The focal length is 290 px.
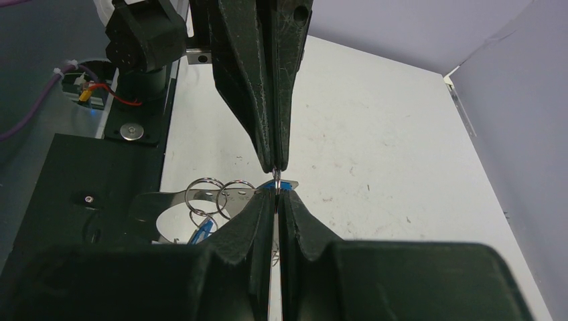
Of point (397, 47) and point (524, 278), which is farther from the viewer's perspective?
point (397, 47)

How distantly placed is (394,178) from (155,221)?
0.429 m

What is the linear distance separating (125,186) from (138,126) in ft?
0.309

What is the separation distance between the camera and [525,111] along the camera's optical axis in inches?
26.06

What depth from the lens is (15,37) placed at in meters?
0.417

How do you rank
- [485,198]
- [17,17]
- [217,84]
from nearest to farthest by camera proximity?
[217,84], [17,17], [485,198]

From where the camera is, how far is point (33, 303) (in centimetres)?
3.0

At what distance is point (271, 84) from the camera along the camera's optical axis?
0.150 meters

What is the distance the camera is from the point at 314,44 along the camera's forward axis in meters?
0.684

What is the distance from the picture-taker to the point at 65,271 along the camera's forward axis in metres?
0.032

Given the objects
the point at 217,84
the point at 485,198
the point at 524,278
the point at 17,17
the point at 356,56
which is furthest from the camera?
the point at 356,56

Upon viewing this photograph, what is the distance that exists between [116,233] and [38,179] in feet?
0.361

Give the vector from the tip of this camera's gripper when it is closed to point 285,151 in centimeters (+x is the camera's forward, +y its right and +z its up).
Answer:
(0.6, 0.5, 2.3)

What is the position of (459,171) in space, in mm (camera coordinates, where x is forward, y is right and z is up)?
(649, 400, -26)

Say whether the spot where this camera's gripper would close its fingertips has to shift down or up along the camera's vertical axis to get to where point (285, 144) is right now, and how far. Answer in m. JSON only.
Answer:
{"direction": "up", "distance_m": 0.027}

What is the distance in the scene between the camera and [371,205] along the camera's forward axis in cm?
50.7

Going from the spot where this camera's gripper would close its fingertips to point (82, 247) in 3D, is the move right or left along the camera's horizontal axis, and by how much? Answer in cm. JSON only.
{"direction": "left", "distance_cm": 2.1}

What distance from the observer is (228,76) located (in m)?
0.179

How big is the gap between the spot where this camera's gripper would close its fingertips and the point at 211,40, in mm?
96

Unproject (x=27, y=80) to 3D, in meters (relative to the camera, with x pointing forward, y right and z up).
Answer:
(0.392, -0.348, 0.109)

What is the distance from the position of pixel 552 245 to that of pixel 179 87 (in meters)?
0.789

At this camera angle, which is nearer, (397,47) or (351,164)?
(351,164)

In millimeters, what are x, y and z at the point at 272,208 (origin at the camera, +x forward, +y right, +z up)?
(130, -4, -22)

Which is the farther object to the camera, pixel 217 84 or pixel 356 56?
pixel 356 56

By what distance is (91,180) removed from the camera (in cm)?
35.9

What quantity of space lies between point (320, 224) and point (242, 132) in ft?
1.310

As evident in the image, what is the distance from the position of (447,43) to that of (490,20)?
0.327 feet
